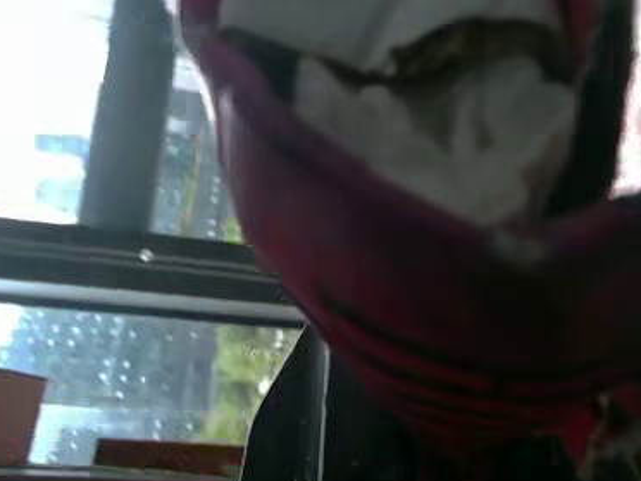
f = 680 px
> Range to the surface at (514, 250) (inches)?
2.1 inches.
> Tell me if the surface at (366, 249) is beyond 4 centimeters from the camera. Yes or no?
Yes.
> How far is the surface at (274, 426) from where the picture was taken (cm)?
6.6 centimeters.
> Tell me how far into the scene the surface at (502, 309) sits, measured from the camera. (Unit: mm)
53 millimeters.
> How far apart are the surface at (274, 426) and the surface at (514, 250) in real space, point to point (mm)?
29 millimeters.
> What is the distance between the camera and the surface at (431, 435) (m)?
0.060 meters.
